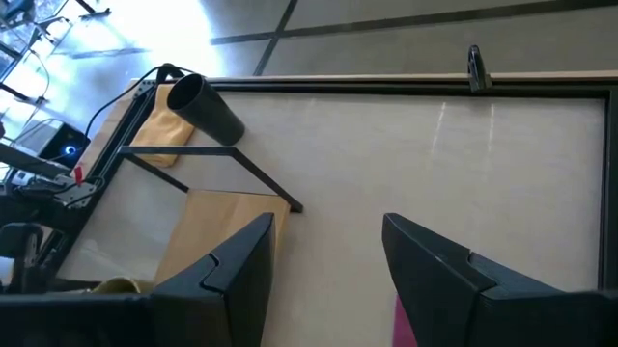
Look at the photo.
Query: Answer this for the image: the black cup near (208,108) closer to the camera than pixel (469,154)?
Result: no
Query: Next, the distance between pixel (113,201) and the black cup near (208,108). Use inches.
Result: About 13.7 inches, straight-line.
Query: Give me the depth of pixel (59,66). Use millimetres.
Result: Looks like 3796 millimetres.
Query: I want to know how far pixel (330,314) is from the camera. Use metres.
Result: Around 0.392 metres.
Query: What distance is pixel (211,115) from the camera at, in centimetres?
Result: That's 52.9 centimetres.
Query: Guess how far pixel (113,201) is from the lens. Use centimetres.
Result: 67.9 centimetres.
